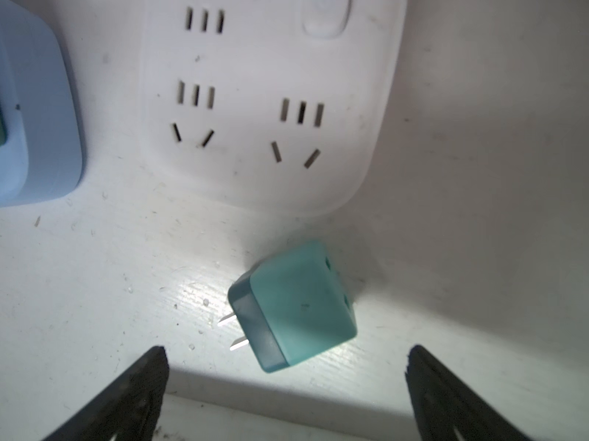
Which is at a greater distance from the camera, the spot at pixel (382, 275) or the white socket block near (260, 114)?
=> the spot at pixel (382, 275)
Can you tell if the teal plug near (292, 305) is more than 21cm away from the camera? (yes/no)
=> no
the spot at pixel (106, 120) further from lens than the spot at pixel (416, 198)
(yes/no)
=> yes
Depth to the spot at pixel (487, 212), please.
=> ~10.9cm
Say which is nearer to the lens: the spot at pixel (168, 405) or the spot at pixel (242, 48).
=> the spot at pixel (242, 48)
Guess how far the spot at pixel (251, 418) is from the lens.
=> ~13.9cm
